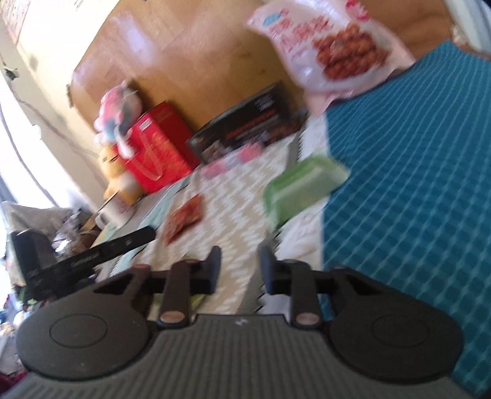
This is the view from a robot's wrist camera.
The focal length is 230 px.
If a person has spotted the yellow plush, is looking leftward in the picture the right advice for finding the green packet seen at (302, 187)?
A. no B. yes
A
If the image is given a quarter turn counterclockwise, would the green packet seen at (302, 187) end up above or below the yellow plush?
A. below B. above
B
Comparing closeness to the camera, which of these claims is accurate: the green packet seen at (302, 187) is nearer or the yellow plush is nearer?
A. the green packet is nearer B. the yellow plush is nearer
A
